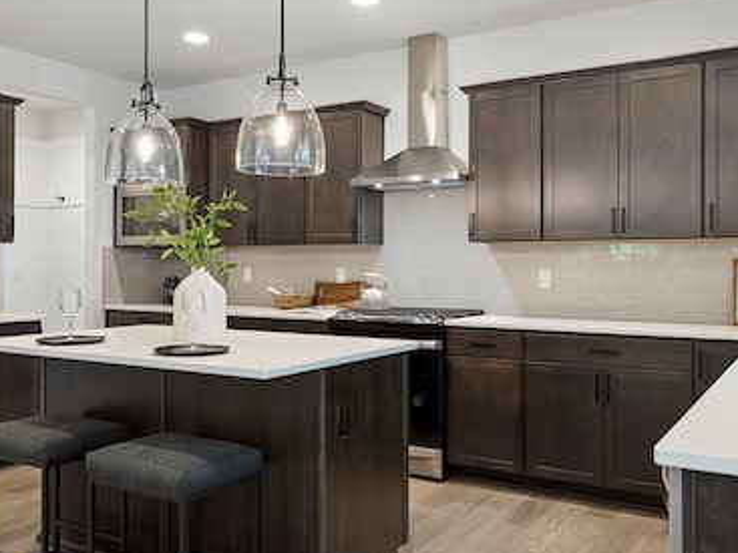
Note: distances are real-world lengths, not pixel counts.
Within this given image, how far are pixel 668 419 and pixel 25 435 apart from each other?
2.96m

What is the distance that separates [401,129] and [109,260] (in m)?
2.58

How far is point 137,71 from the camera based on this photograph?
5.86 meters

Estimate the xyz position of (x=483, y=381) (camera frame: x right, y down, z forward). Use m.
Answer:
(0.64, 0.59, 4.27)

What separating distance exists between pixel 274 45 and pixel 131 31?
3.13 feet

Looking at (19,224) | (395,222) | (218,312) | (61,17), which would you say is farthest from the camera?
(19,224)

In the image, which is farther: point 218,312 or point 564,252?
point 564,252

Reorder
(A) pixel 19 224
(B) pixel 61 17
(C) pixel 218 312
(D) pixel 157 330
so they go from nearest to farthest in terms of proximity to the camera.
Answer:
(C) pixel 218 312, (D) pixel 157 330, (B) pixel 61 17, (A) pixel 19 224

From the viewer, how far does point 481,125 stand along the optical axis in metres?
4.69

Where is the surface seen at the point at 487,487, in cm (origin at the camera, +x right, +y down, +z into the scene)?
(67, 120, 431)

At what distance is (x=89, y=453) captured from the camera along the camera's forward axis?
259 cm

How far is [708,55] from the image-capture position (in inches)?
158

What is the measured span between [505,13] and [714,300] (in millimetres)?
2072

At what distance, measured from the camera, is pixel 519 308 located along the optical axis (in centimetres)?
489

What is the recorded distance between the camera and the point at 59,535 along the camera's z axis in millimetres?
3237

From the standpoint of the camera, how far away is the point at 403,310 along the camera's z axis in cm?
501

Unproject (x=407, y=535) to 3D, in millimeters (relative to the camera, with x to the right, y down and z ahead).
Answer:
(158, 1098, 3194)

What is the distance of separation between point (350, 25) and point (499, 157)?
4.15ft

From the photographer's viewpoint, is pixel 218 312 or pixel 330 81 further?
pixel 330 81

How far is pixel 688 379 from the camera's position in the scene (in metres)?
3.76

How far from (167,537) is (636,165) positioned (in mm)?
3090

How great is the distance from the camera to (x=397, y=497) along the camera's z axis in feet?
9.94

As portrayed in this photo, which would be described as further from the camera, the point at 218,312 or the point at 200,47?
the point at 200,47
